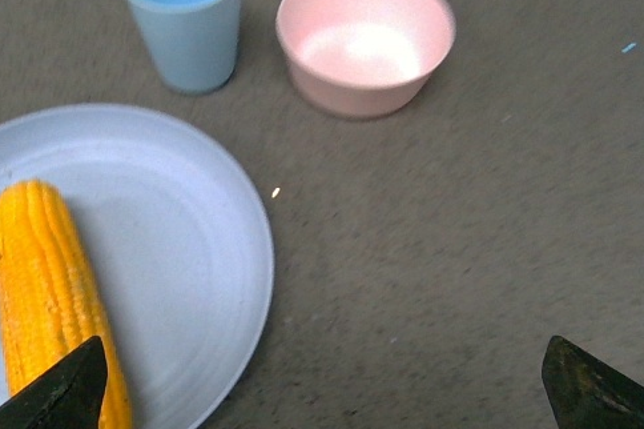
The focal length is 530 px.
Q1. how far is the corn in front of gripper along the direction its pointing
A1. 125 millimeters in the pointing direction.

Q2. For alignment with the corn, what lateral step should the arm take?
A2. I'd say 115 millimeters to the left.

